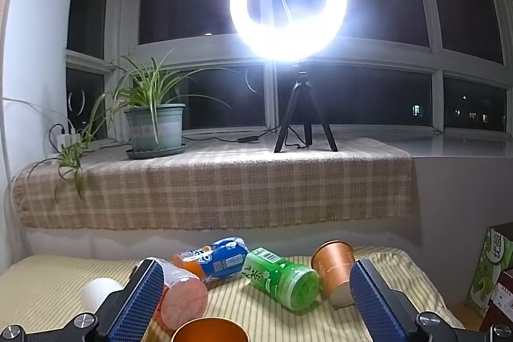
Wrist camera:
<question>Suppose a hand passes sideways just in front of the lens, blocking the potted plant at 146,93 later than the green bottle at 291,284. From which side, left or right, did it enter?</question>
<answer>right</answer>
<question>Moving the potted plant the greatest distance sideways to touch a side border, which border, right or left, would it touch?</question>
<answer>right</answer>
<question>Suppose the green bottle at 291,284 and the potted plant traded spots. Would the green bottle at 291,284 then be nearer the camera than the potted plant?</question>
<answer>no</answer>
